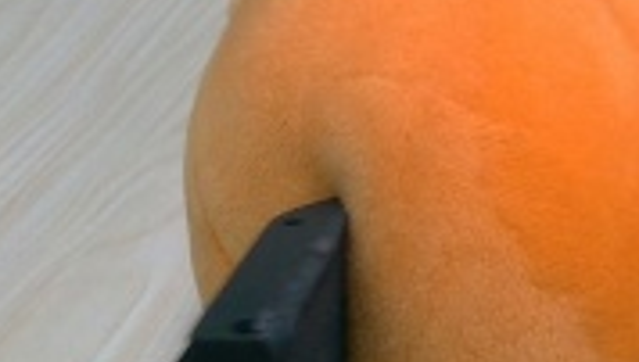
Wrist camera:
1. Is it the case that the spot at pixel x=296, y=41 lies farther from the camera than the plush located at x=533, y=245? (Y/N)
Y
2. Is it the case that the spot at pixel x=55, y=292 lies farther from the camera than the spot at pixel x=102, y=109? (Y/N)
N
3. Is it the case that the spot at pixel x=339, y=12 lies farther from the camera than the spot at pixel x=407, y=234? (Y/N)
Y
4. depth from camera for the spot at pixel x=400, y=8
About 10.9 cm
5. Work out how far the spot at pixel x=403, y=195 is from the camera's viewpoint.
About 9.0 cm
6. Can you estimate how far the spot at pixel x=403, y=195 is from the plush located at x=533, y=245?
About 1.6 cm
